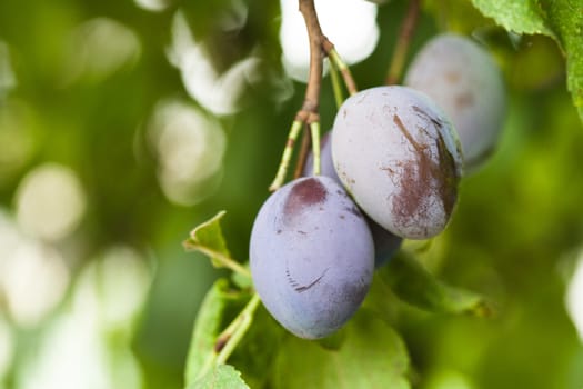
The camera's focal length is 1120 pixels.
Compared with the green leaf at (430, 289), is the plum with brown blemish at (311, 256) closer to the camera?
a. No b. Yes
b. Yes
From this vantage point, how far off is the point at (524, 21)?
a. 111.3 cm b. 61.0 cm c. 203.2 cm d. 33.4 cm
d. 33.4 cm
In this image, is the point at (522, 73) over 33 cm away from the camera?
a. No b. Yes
b. Yes
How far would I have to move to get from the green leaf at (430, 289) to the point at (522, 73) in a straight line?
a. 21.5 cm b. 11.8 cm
a. 21.5 cm
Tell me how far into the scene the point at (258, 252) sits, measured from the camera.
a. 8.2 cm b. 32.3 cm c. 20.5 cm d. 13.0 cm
b. 32.3 cm
